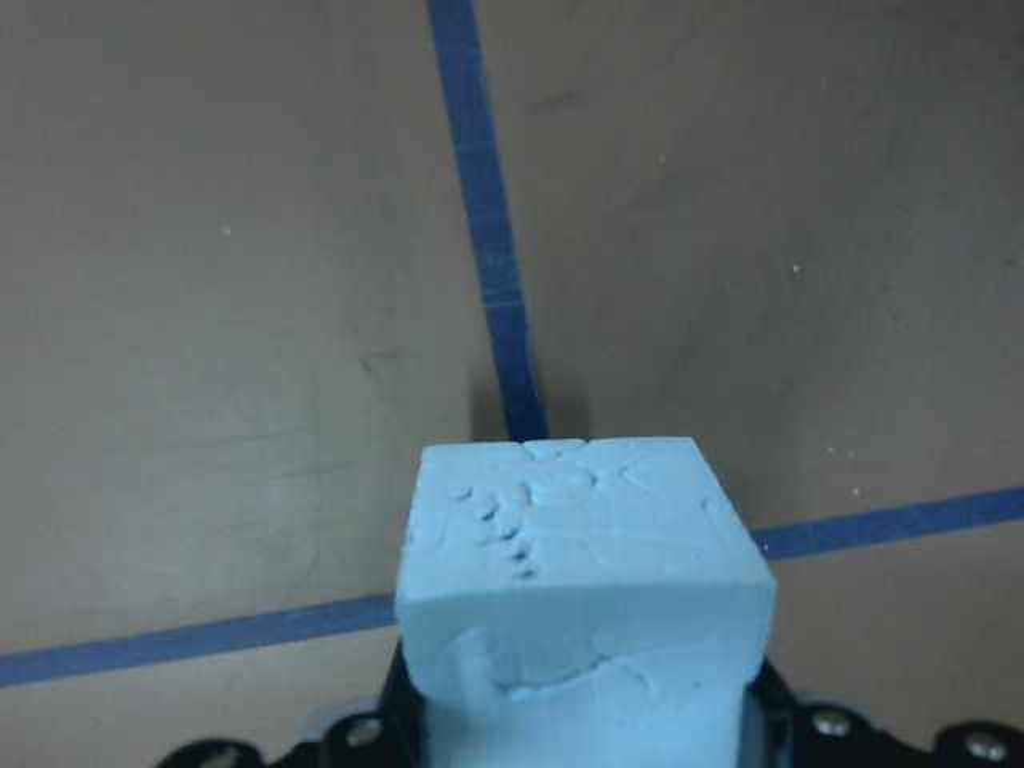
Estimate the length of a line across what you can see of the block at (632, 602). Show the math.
Actual span ~ 5.8 cm
Edges: (396, 602), (773, 602)
Apparent span = 773 - 396 = 377 px
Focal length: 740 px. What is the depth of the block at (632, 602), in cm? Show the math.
Distance = focal length * actual span / apparent span = 740 * 5.8 / 377 = 11.4 cm
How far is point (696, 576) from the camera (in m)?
0.114
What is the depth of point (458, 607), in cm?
11.3
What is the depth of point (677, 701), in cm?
11.7
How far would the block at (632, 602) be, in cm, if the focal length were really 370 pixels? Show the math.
Distance = focal length * actual span / apparent span = 370 * 5.8 / 377 = 5.7 cm
